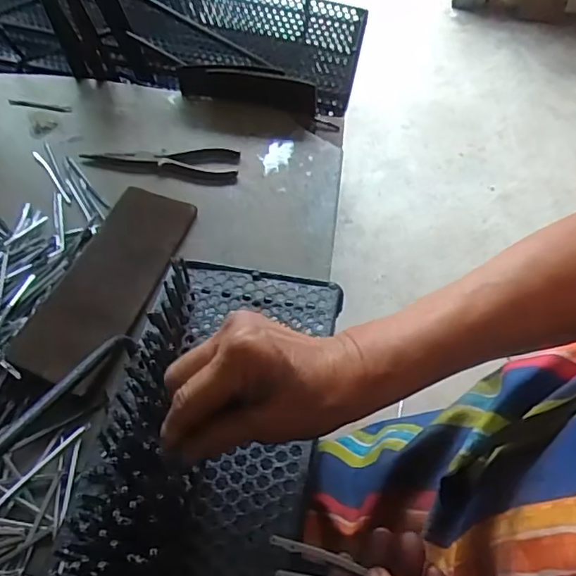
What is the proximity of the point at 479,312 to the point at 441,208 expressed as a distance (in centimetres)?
112.3

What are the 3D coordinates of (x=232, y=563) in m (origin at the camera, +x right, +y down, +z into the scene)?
(-0.033, 0.164, 0.331)

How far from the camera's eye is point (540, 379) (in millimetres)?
423

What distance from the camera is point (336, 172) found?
68.7cm

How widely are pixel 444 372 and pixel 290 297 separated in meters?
0.167

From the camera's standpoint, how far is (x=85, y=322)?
0.521m

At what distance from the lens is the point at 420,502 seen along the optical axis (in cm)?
42.2

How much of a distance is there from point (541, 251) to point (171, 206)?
1.329 feet

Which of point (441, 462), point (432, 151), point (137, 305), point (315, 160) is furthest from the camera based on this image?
point (432, 151)

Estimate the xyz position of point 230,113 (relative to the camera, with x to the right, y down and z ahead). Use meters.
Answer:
(-0.078, -0.238, 0.758)

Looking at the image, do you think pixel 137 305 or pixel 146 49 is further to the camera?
pixel 146 49

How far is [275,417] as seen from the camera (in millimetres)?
306

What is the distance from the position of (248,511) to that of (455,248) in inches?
41.52

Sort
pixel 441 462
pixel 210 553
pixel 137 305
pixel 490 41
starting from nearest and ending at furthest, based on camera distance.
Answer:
pixel 210 553, pixel 441 462, pixel 137 305, pixel 490 41

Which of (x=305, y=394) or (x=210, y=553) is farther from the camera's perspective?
(x=210, y=553)

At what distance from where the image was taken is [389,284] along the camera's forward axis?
4.066 feet

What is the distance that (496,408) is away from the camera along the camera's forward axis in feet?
1.375

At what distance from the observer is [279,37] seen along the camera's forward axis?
2.796 feet

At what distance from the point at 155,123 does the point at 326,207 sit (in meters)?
0.261

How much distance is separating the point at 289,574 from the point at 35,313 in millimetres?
337

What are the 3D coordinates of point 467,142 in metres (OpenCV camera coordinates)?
(0.498, -0.404, 1.551)

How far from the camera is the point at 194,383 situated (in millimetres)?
299

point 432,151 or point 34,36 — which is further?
point 432,151
